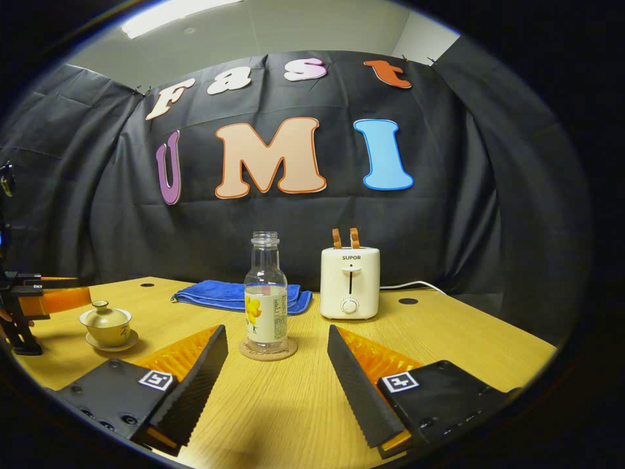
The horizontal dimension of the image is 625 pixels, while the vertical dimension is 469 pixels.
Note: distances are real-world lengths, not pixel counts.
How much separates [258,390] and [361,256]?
0.27m

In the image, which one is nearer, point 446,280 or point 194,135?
point 446,280

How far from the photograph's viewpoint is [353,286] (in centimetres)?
33.6

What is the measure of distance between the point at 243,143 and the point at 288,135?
135mm

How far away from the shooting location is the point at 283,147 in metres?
0.54

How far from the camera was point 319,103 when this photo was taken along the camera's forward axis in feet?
1.75

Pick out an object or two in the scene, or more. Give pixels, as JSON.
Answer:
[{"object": "water bottle", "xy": [265, 293]}]

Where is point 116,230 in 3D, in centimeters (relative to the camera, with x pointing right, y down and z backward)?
(-74.7, -2.4, -53.7)

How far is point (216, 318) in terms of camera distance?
0.33 metres

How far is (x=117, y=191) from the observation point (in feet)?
1.76

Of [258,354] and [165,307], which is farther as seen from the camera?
[165,307]

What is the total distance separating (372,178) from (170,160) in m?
0.68

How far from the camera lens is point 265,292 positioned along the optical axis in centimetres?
22.0

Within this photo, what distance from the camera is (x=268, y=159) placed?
542 millimetres

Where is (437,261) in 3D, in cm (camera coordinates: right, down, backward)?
(35.8, 8.2, -51.0)

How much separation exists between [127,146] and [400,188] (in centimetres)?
104.5

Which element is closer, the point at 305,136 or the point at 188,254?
the point at 305,136

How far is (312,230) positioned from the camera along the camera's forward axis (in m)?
0.55
